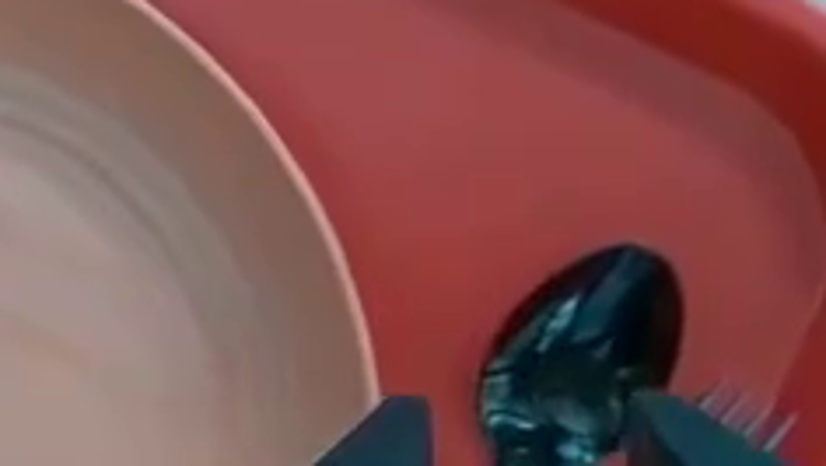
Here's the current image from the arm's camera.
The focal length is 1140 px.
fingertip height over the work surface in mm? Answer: 182
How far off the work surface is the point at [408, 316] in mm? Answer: 0
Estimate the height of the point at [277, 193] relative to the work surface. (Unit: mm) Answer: 33
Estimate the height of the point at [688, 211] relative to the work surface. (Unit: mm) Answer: 0
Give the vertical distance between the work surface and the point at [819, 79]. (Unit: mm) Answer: 17
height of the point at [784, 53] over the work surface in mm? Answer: 17
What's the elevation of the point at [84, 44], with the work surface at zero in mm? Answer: 26
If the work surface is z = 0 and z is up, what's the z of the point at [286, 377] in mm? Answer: 17
